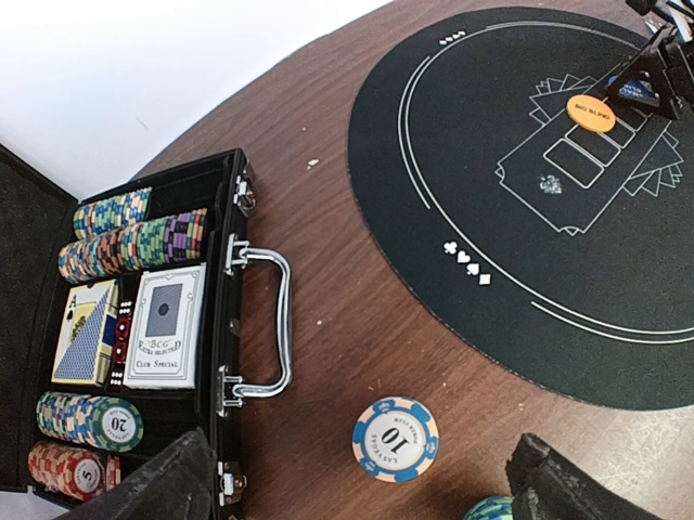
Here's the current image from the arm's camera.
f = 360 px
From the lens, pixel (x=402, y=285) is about 0.24 m away.
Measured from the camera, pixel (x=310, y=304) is 0.25 m away.
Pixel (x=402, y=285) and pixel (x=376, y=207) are 0.07 m apart.
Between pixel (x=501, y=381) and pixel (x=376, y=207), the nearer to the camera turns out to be pixel (x=501, y=381).
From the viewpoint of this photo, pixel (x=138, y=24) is 0.26 m away.
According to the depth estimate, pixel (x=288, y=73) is 0.38 m from the camera.
